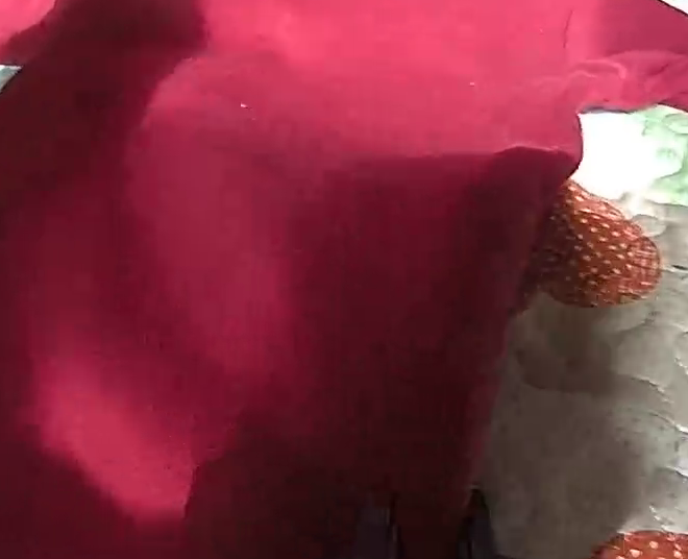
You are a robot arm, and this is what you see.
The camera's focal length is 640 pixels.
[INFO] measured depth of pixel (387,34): 0.312 meters
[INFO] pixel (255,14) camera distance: 0.335 meters
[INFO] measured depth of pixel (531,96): 0.268 meters
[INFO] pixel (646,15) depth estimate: 0.302 meters
